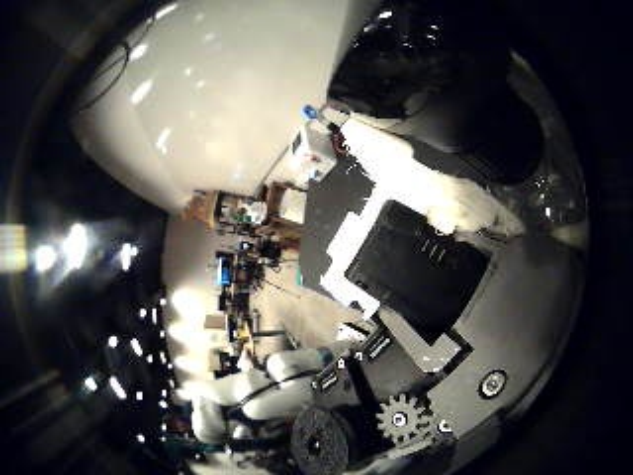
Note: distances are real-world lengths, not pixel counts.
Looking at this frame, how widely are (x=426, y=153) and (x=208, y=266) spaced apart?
6314mm

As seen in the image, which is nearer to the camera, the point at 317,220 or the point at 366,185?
the point at 366,185

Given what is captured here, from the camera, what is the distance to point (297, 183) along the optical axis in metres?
1.589

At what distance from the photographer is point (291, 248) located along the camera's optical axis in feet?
7.240

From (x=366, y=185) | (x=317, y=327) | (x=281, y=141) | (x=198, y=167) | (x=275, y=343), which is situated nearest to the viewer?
(x=366, y=185)

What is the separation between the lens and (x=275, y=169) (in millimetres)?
1359

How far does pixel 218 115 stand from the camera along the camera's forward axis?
68.0 cm

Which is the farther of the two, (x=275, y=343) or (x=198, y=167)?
(x=275, y=343)

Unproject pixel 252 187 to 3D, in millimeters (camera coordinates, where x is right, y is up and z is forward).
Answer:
(-817, 631, 1816)

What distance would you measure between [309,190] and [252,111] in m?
0.614

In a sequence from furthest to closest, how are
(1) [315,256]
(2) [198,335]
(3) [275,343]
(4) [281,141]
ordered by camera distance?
(2) [198,335] → (3) [275,343] → (4) [281,141] → (1) [315,256]

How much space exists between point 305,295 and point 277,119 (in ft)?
6.713

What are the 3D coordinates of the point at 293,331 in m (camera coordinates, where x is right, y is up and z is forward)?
(-0.341, -1.572, 2.163)

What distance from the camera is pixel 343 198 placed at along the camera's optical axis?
61.1 cm

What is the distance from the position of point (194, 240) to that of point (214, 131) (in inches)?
216.07

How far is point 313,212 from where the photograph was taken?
2.613ft

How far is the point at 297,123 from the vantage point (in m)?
0.787

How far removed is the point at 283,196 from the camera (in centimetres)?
149.7

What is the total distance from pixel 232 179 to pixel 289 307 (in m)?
2.160

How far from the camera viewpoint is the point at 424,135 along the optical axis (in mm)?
330

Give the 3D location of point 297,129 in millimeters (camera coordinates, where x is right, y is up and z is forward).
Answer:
(-110, 687, 841)

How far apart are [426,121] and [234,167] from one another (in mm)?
1606

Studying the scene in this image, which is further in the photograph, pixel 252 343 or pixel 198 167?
pixel 252 343
